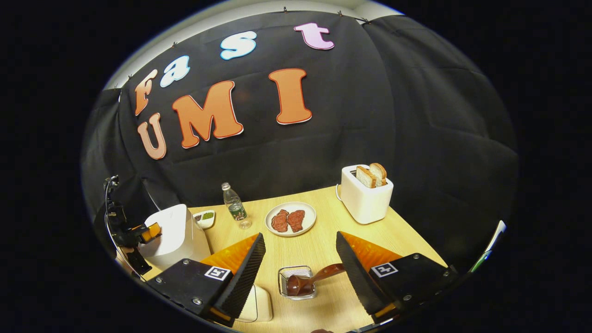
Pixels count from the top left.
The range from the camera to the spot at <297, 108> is 60.7 cm.
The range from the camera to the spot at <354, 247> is 10.3 cm.
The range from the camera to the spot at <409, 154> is 59.7 cm.
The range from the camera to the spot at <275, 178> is 73.8 cm.
